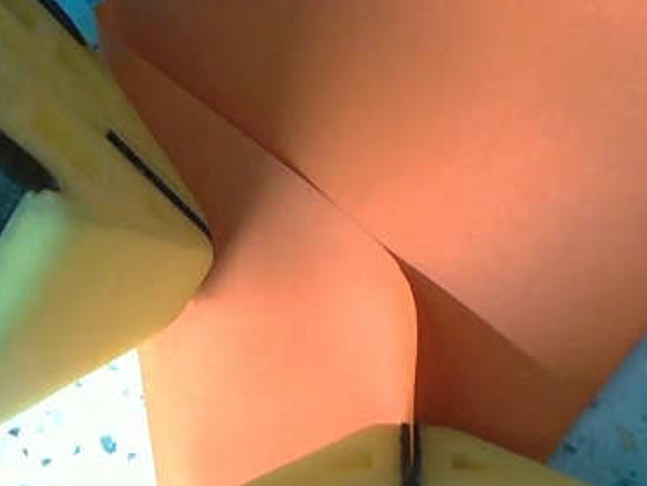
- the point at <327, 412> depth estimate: 10.0 centimeters
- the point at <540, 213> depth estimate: 8.3 centimeters
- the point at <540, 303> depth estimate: 8.4 centimeters
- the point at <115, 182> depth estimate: 7.7 centimeters
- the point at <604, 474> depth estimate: 8.4 centimeters
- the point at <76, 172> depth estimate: 7.0 centimeters
